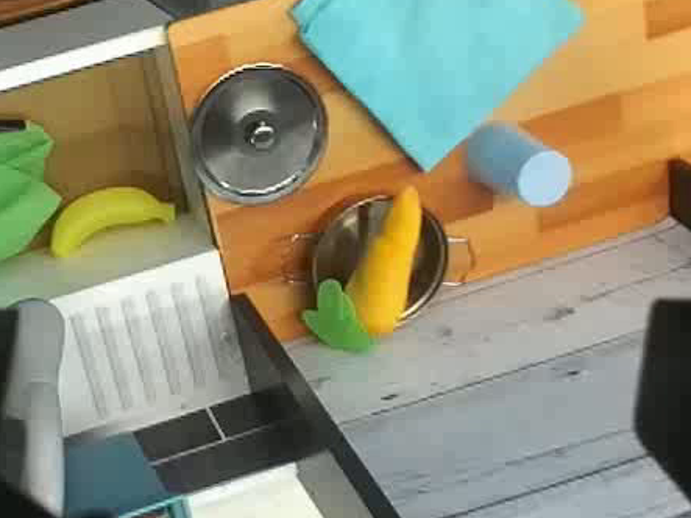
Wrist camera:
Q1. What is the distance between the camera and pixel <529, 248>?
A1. 847 mm.

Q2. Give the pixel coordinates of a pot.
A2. <343, 247>

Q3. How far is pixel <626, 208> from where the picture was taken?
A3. 867 mm.

